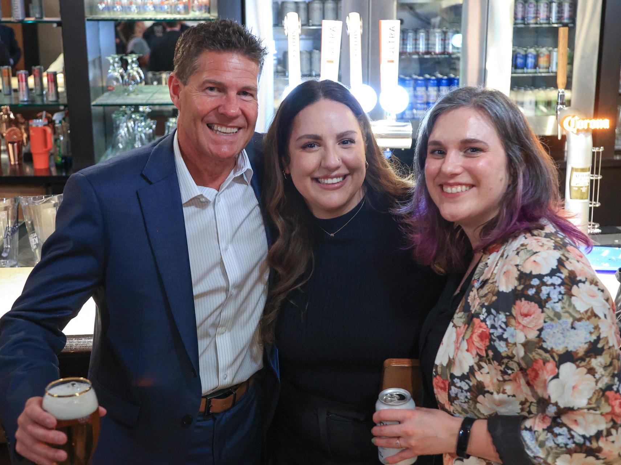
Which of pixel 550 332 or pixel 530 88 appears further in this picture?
pixel 530 88

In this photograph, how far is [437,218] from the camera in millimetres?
1682

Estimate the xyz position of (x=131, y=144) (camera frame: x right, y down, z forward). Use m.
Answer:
(-1.23, -0.61, 4.59)

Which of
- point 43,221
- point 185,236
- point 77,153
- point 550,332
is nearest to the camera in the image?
point 550,332

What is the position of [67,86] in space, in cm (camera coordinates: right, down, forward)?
(-157, -95, 428)

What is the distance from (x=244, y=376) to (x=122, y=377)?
0.33 meters

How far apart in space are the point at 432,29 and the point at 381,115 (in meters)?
0.88

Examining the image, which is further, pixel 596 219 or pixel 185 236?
pixel 596 219

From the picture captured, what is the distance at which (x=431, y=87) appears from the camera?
498cm

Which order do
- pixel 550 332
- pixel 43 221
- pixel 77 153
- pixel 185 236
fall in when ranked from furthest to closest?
pixel 77 153
pixel 43 221
pixel 185 236
pixel 550 332

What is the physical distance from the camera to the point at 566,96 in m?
4.98

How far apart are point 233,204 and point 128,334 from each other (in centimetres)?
45

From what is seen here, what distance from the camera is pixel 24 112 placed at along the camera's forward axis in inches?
209

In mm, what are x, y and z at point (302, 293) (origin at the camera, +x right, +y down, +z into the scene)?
(-21, 170, 1842)

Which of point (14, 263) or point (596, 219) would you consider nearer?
point (14, 263)

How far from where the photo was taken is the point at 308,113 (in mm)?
1866

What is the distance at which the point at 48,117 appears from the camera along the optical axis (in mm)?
5033

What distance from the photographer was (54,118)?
479 cm

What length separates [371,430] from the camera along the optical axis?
149 centimetres

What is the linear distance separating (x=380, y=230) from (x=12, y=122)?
3.74 meters

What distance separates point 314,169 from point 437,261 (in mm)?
421

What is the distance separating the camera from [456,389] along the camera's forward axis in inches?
54.7

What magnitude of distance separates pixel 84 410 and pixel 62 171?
12.2 feet
